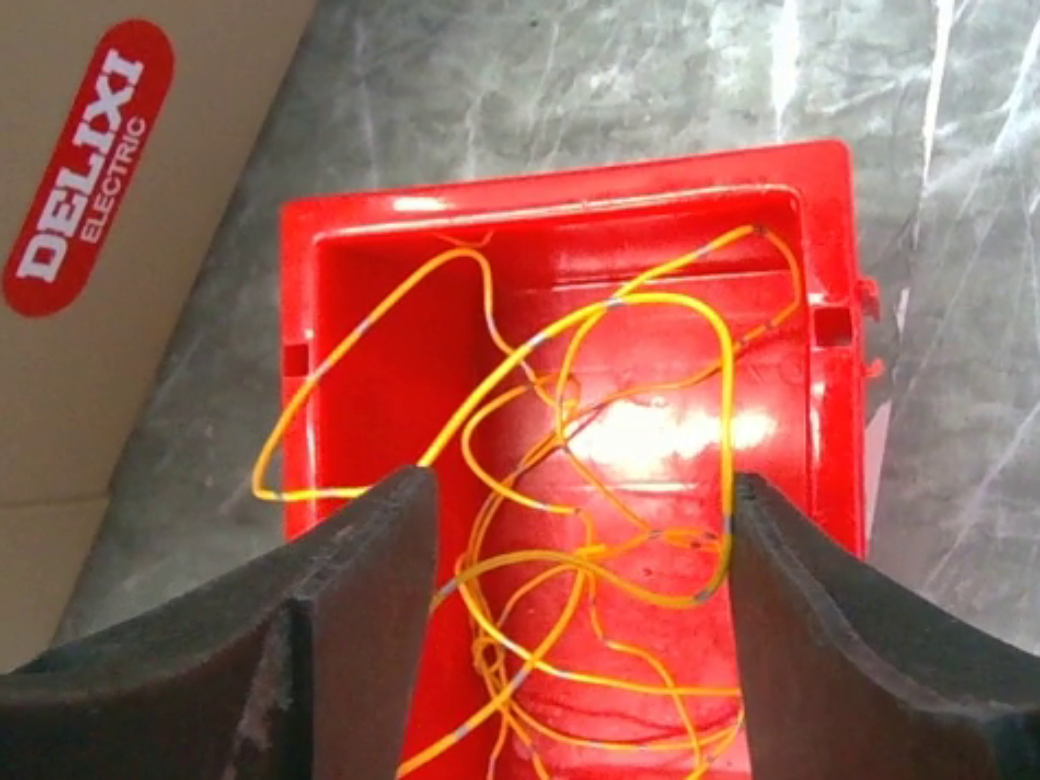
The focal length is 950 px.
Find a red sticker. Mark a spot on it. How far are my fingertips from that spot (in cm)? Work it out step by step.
Where the fingertips would meet: pixel (576, 492), depth ≈ 14.9 cm
Red sticker: pixel (101, 141), depth ≈ 23.3 cm
Forward = object depth - fingertip depth = 23.3 - 14.9 = 8.4 cm
Right of the fingertips ≈ -12.0 cm
Down from the fingertips ≈ -7.6 cm
Straight-line distance = √(forward² + right² + down²) = √(8.4² + (-12.0)² + (-7.6)²) = 16.5 cm
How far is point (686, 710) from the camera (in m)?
0.25
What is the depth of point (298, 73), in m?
0.30
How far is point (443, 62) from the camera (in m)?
0.28
